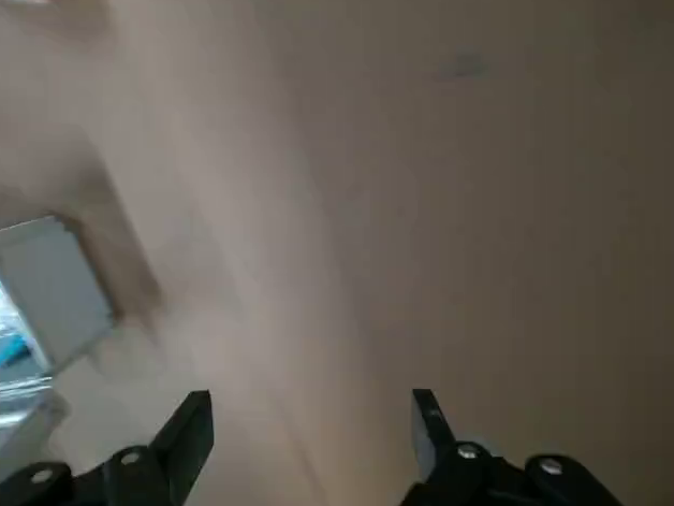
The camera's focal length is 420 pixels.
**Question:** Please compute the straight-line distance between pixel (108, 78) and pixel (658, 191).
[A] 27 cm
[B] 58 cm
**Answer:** [B]

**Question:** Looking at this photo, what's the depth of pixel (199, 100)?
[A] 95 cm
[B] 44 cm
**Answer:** [B]

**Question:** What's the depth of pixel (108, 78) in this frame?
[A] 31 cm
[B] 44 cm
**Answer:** [B]

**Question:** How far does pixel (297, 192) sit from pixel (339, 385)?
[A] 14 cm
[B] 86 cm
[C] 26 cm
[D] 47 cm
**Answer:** [C]

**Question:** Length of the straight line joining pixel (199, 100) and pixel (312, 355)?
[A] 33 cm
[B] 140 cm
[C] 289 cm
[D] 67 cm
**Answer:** [A]

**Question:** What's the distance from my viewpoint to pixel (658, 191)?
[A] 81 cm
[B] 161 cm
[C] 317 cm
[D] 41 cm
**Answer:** [D]

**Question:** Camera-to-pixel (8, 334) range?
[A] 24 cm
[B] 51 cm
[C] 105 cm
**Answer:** [B]

